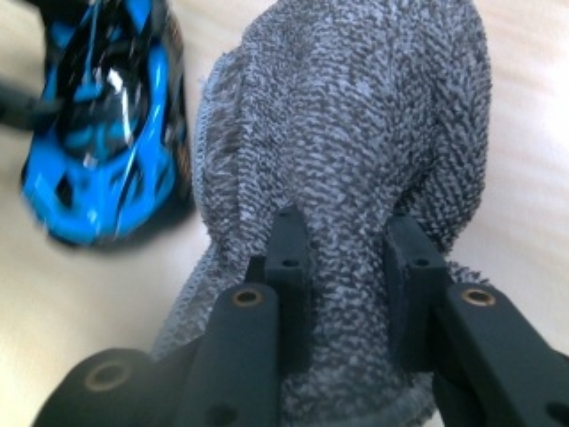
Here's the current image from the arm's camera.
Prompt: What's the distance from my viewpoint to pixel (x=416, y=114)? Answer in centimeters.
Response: It's roughly 8.9 cm from the lens.

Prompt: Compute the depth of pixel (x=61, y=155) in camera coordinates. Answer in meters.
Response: 0.171 m, roughly.

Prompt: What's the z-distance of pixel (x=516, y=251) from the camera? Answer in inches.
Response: Looks like 6.0 in.

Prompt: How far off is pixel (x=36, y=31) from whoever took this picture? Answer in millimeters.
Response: Approximately 249 mm.

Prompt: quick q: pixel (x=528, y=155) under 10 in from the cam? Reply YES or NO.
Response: YES

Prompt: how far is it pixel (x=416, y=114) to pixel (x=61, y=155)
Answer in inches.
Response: Roughly 6.0 in.

